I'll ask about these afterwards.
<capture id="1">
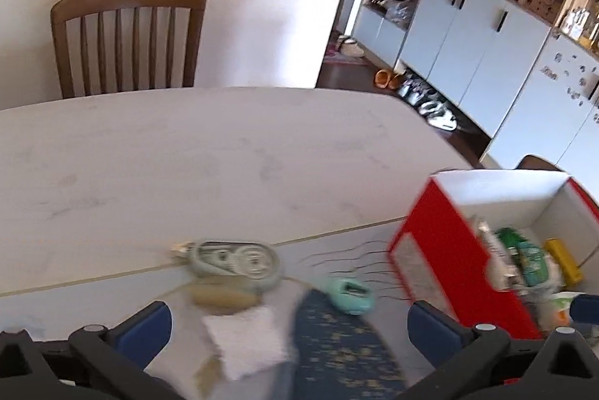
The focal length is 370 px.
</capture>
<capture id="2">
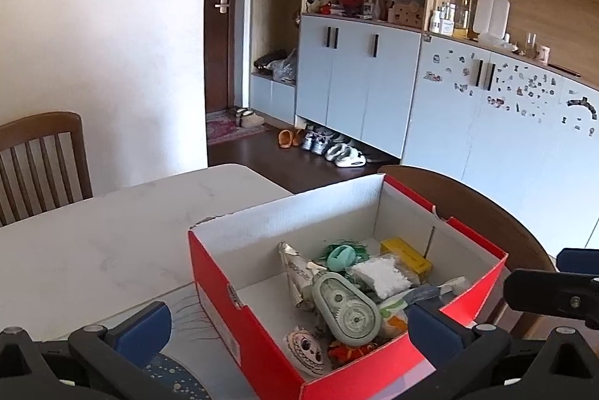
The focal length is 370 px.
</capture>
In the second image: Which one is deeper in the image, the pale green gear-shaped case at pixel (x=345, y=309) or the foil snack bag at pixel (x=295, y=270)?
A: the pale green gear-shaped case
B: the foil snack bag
B
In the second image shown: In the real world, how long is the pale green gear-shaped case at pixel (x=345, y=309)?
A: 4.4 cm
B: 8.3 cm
B
